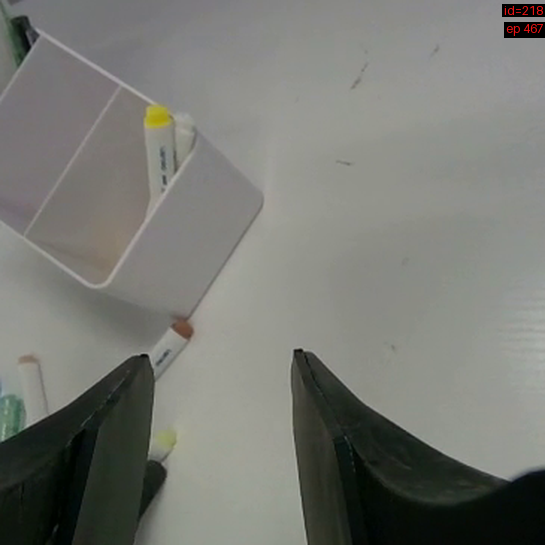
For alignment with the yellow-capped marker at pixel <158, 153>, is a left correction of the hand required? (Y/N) Y
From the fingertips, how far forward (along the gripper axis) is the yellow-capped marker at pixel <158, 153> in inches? 5.7 inches
